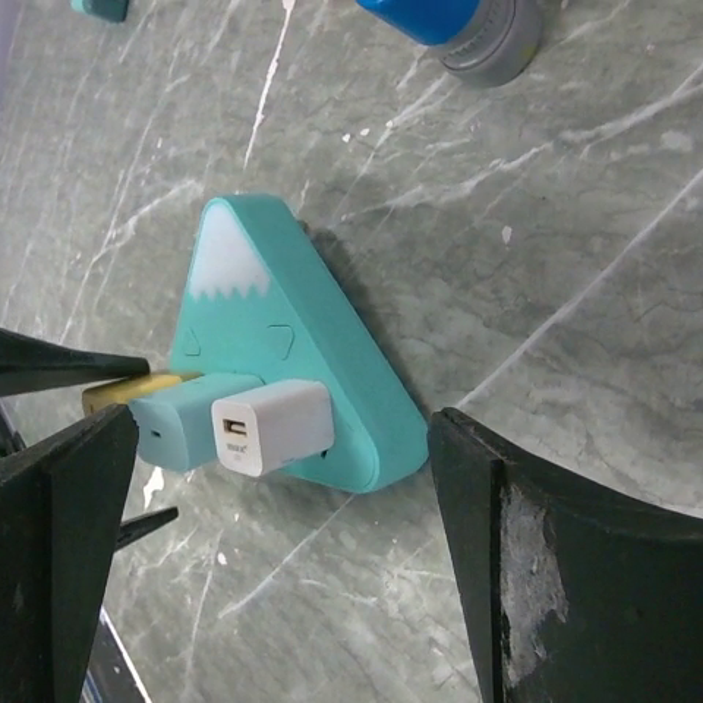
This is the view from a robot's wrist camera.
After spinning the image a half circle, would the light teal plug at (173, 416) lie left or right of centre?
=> Right.
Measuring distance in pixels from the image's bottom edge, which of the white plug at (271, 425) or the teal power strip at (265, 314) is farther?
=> The teal power strip.
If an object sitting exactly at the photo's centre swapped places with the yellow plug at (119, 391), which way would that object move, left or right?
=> Left.
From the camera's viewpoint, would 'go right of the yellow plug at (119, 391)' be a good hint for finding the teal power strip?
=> Yes.
